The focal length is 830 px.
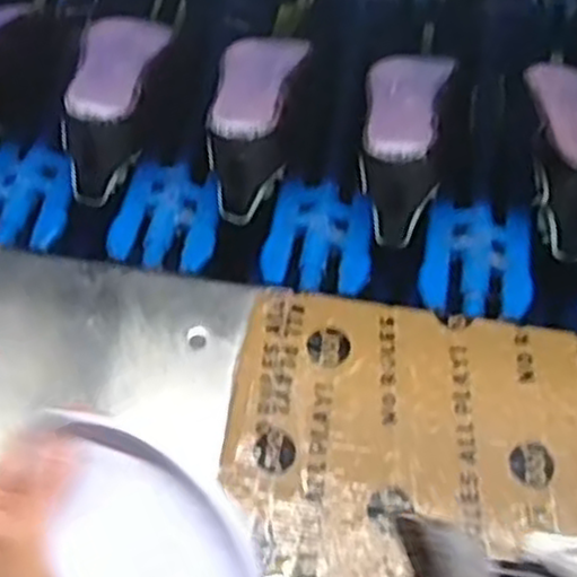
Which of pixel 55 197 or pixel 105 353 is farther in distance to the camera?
pixel 55 197

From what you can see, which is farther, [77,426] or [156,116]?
[156,116]

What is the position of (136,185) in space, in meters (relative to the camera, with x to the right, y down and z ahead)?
(-0.142, -0.096, 0.777)

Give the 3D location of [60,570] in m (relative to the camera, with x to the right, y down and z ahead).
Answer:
(-0.110, 0.136, 0.392)

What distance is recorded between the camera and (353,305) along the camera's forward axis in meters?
0.665

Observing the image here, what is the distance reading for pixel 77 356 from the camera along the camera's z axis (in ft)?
2.144

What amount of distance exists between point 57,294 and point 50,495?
0.296 meters

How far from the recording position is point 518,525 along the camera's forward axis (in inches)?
22.32

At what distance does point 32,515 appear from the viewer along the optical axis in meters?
0.399

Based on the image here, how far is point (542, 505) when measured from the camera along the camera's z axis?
1.890 ft

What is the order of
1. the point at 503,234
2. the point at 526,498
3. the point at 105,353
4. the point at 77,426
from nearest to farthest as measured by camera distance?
the point at 77,426
the point at 526,498
the point at 105,353
the point at 503,234

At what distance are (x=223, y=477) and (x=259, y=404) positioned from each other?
0.062 m

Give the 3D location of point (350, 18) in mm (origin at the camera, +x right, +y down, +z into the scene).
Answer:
(62, -269, 850)

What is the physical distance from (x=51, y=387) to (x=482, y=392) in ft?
1.085

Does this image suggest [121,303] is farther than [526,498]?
Yes

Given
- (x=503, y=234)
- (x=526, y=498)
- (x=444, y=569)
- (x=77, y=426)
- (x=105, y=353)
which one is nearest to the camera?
(x=444, y=569)

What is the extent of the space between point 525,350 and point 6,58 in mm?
557

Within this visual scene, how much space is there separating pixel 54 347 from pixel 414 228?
1.060 ft

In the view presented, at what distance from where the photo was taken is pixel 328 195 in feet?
2.517

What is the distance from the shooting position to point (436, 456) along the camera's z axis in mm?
596

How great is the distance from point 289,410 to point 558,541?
26.8cm

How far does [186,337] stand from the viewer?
655 millimetres

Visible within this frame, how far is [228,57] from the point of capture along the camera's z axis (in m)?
0.786
